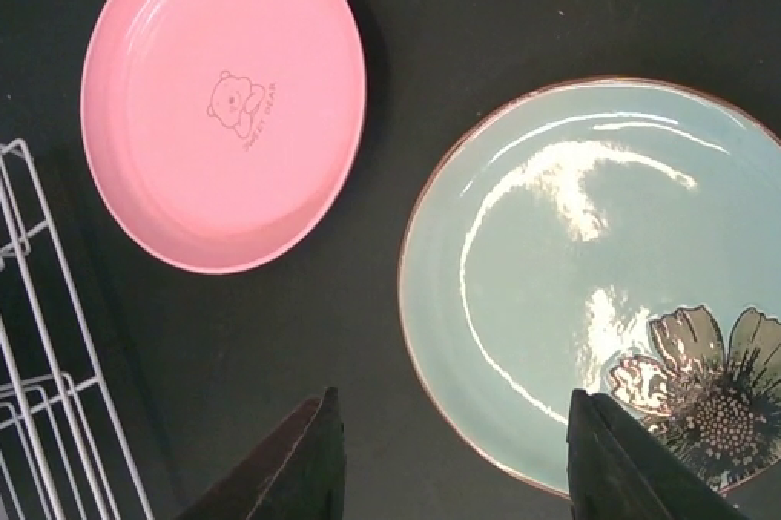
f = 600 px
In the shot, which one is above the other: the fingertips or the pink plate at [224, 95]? the pink plate at [224, 95]
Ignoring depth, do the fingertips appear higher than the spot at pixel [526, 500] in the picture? yes
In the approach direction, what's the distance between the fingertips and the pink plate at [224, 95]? 28.6 cm
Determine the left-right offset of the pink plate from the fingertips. left: 13.8 cm
